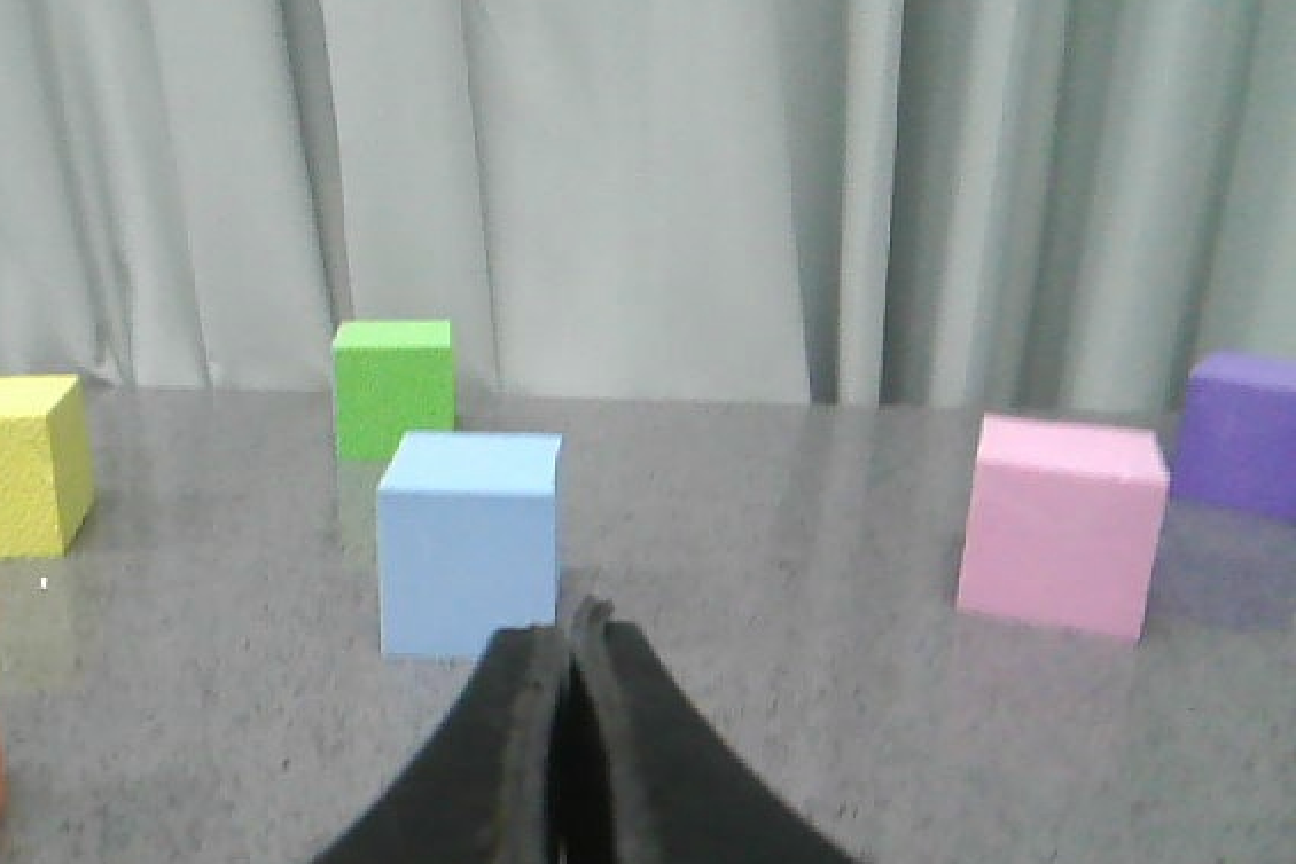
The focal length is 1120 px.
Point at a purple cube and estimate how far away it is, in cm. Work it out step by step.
Position in the image: (1237, 436)
Edges: (1232, 506), (1254, 357)
Span in the image = √((1254 − 1232)² + (506 − 357)²) = 151 px
Physical span ≈ 7.6 cm
Depth = focal length × physical span ÷ span in the image = 1120 × 7.6 ÷ 151 = 56.4 cm
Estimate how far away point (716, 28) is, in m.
0.648
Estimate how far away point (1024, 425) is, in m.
0.450
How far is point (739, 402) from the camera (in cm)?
71.1
